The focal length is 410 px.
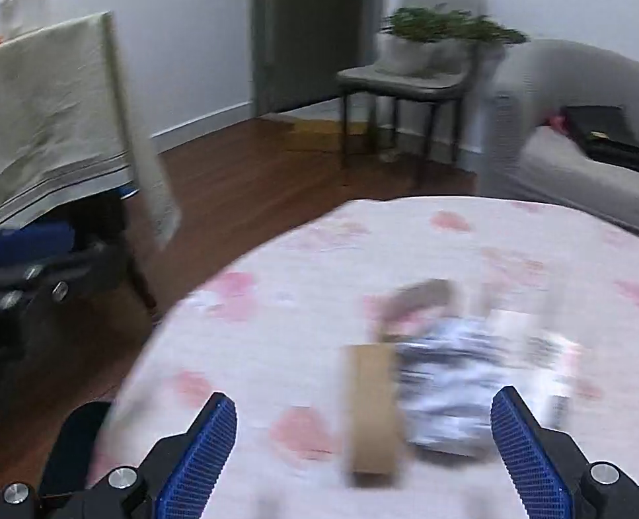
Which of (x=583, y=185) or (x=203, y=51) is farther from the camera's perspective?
(x=203, y=51)

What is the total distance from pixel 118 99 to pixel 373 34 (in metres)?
2.65

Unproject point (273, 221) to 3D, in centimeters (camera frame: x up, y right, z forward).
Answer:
(12.8, -15.5, 134.8)

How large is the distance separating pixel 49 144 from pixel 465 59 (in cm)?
135.7

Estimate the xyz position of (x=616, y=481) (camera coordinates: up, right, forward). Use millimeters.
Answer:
(-45, 60, 57)

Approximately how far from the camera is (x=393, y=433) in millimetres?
134

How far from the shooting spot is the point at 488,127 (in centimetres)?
93.3

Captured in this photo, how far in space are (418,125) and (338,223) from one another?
5.189ft

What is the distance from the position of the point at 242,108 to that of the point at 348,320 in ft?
7.55

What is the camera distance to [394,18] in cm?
116.2

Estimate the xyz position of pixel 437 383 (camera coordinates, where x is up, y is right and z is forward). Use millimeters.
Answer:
(-48, 46, 149)

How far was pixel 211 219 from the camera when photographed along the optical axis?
4.524ft

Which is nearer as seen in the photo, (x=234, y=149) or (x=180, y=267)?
(x=180, y=267)

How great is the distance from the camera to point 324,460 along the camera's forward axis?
161 millimetres

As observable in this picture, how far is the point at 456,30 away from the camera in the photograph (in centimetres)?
119.1

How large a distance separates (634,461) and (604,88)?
1.39 metres

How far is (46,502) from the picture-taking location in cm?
6.6

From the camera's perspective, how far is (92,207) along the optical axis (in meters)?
0.70

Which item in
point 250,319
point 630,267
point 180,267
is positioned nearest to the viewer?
point 250,319

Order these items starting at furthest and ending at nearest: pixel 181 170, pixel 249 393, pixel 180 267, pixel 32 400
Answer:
pixel 181 170 → pixel 180 267 → pixel 32 400 → pixel 249 393

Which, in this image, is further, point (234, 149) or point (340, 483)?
point (234, 149)

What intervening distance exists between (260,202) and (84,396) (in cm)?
91.3

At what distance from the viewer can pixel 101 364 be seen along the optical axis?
85.6 cm
